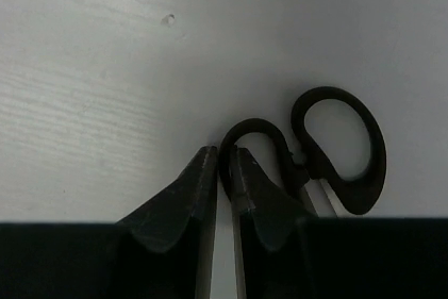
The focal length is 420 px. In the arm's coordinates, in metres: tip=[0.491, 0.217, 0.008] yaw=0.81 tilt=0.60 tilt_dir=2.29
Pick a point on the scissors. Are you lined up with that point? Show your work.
Scissors: at (359, 193)
Where the gripper would land if lowered vertically: (222, 154)
Gap right in the image ≈ 0.047 m
Gap up in the image ≈ -0.013 m
Image right, in the arm's axes = (cos(yaw), sin(yaw)) = (cos(0.81), sin(0.81)) = (0.689, 0.724)
Image up, in the arm's axes = (-sin(yaw), cos(yaw)) = (-0.724, 0.689)
Move = gap right · image right + gap up · image up = 0.047 · (0.689, 0.724) + (-0.013) · (-0.724, 0.689) = (0.042, 0.025) m
New position = tip + move = (0.491, 0.217) + (0.042, 0.025) = (0.533, 0.242) m
Length of the move = √(0.042² + 0.025²) = 0.049 m
Lined up (within 0.02 m)? 0.049 ≥ 0.02, so no
